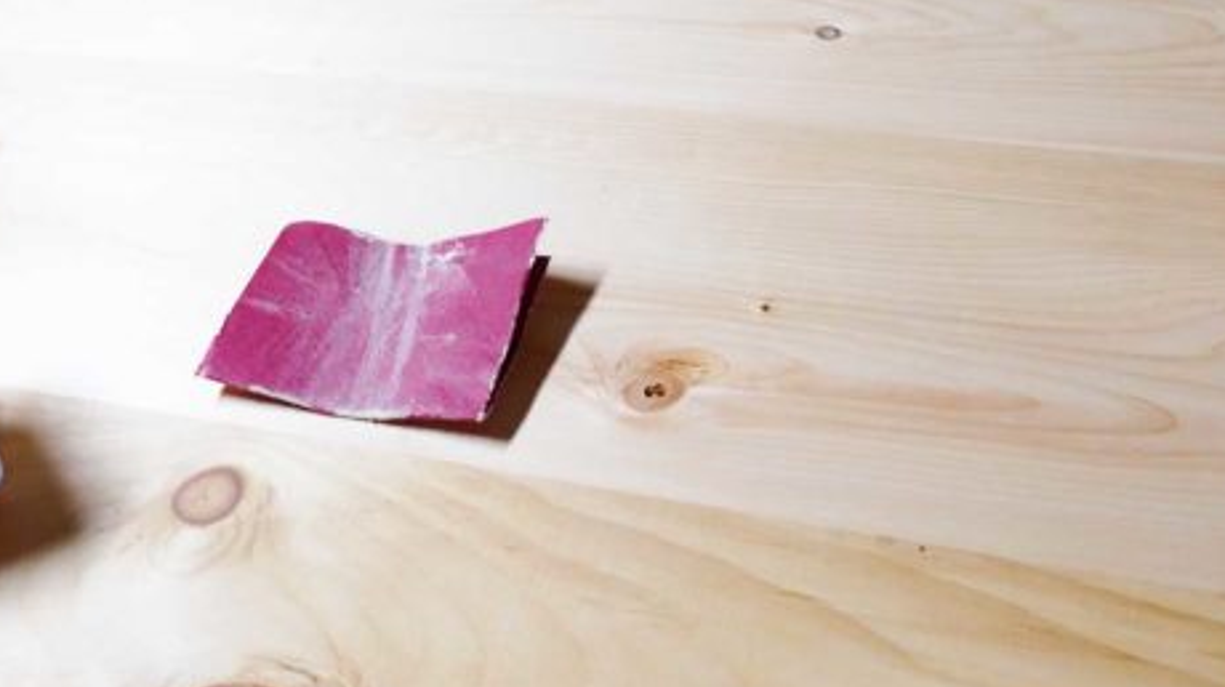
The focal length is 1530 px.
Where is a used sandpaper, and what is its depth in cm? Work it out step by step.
Pixel: (379, 323)
Edges: (209, 347), (523, 304)
Span in pixels = sqrt((523 - 209)^2 + (347 - 304)^2) = 317 px
Real span ≈ 11.1 cm
Distance from the camera = focal length * real span / span in pixels = 1530 * 11.1 / 317 = 53.6 cm
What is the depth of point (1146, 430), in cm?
48.5
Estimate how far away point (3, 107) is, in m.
0.661
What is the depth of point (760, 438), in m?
0.496
